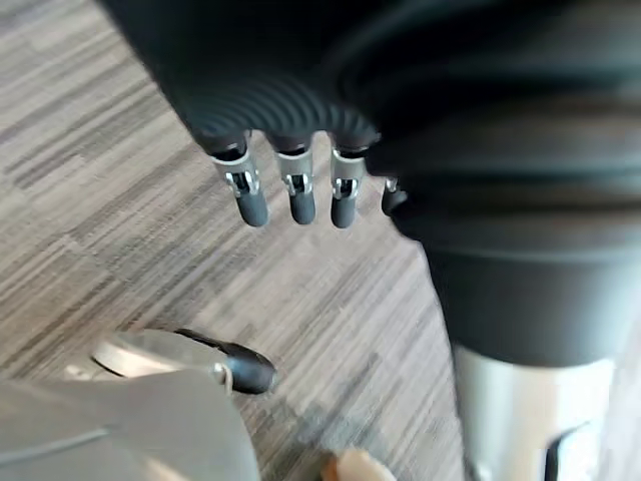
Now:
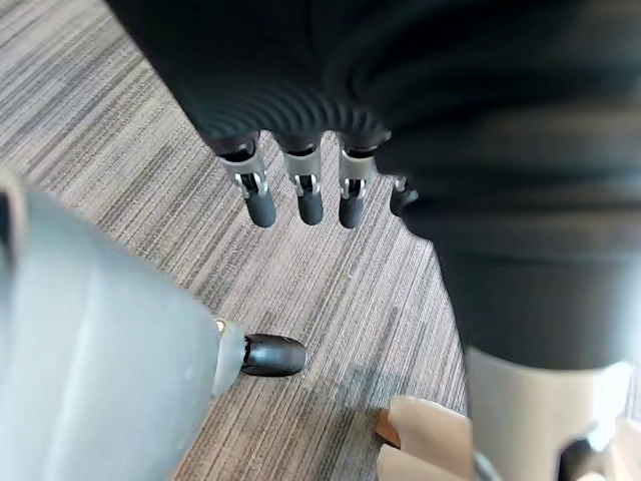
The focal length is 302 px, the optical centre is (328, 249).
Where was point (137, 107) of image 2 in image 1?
hidden
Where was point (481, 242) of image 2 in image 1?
on the gripper
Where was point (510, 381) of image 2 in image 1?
on the gripper
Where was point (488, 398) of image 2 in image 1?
on the gripper
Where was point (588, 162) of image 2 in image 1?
on the gripper
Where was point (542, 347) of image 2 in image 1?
on the gripper
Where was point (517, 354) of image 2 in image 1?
on the gripper
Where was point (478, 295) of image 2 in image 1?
on the gripper
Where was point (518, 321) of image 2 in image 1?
on the gripper
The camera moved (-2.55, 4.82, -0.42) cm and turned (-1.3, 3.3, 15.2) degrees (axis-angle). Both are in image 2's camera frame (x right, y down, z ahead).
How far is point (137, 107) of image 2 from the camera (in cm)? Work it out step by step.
In image 1: hidden, so can't triangulate
Depth ≈ 60.3 cm
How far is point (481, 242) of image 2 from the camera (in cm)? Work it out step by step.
In image 1: it moves with the camera, so can't triangulate
Depth ≈ 6.3 cm
